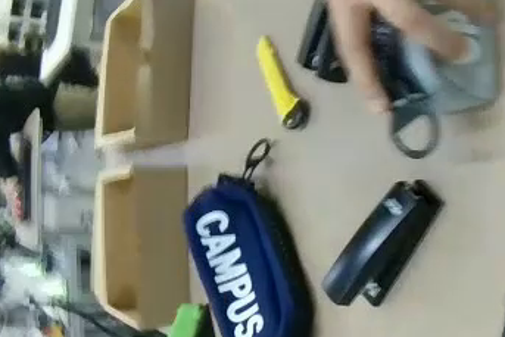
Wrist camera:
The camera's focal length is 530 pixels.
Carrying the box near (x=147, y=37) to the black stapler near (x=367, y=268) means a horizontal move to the right in the frame.
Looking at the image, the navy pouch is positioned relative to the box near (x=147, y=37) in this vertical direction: down.
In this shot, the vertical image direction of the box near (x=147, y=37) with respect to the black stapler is up.
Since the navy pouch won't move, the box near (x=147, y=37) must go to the right in the image to meet it.
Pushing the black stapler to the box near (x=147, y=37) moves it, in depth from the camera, farther
